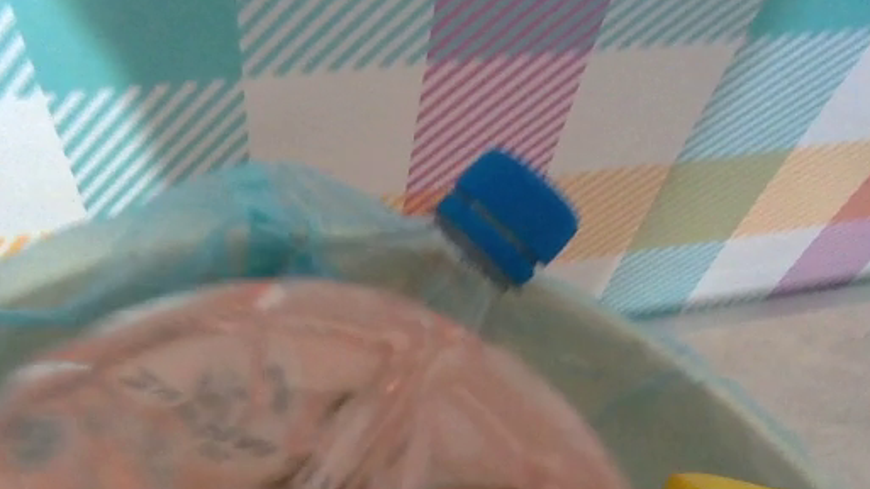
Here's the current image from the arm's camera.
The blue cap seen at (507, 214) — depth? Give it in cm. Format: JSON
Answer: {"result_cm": 16.0}
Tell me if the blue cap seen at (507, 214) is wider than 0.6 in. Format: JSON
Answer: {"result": true}
